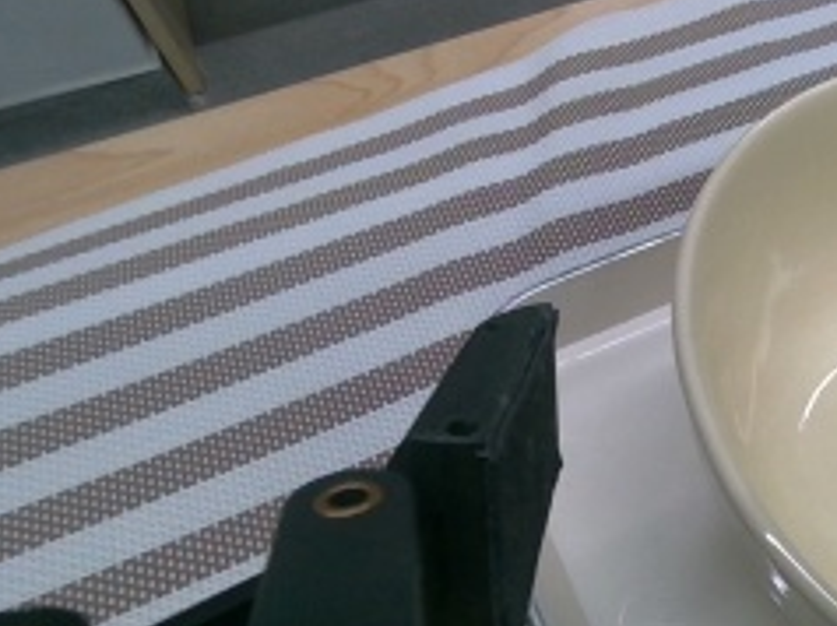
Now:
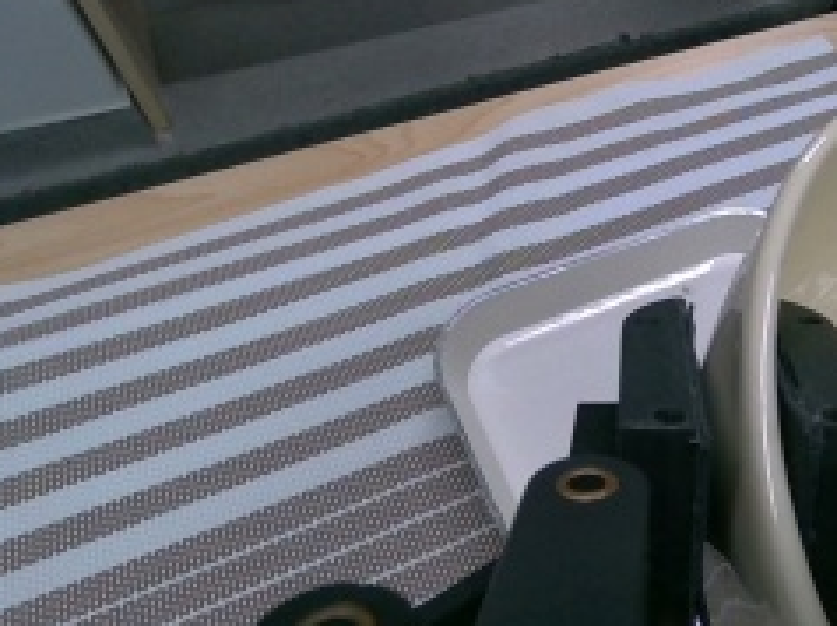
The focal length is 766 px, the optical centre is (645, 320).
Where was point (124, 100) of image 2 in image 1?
[155, 62]
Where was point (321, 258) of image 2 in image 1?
[304, 233]
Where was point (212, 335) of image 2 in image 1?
[144, 351]
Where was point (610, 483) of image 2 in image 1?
on the gripper
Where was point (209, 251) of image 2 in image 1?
[152, 226]
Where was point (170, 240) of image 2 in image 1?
[106, 213]
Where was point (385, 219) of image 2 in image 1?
[393, 175]
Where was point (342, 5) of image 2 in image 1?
out of view
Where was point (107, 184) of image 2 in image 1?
hidden
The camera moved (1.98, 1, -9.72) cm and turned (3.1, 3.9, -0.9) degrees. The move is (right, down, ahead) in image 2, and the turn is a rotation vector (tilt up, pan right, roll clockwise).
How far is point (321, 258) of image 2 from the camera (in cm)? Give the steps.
Match in image 1: (304, 233)
Lens distortion: small
With the camera's turn undone = (304, 233) rotated by (-3.1, -3.9, 0.9) degrees = (243, 267)
Disparity in x = 243 − 321 = -78 px
Pixels from centre = 243 − 645 = -402 px
Depth = (focal length × move right − pixels from centre × move ahead) ÷ disparity = (766 × 1.98 − (-402) × (-9.72)) ÷ (-78) = (1516.68 − 3907.44) ÷ (-78) = -2390.76 ÷ (-78) = 30.7 cm
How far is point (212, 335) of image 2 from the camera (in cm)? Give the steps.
Match in image 1: (144, 351)
Lens distortion: small
With the camera's turn undone = (144, 351) rotated by (-3.1, -3.9, 0.9) degrees = (63, 386)
Disparity in x = 63 − 212 = -149 px
Pixels from centre = 63 − 645 = -582 px
Depth = (focal length × move right − pixels from centre × move ahead) ÷ disparity = (766 × 1.98 − (-582) × (-9.72)) ÷ (-149) = (1516.68 − 5657.04) ÷ (-149) = -4140.36 ÷ (-149) = 27.8 cm
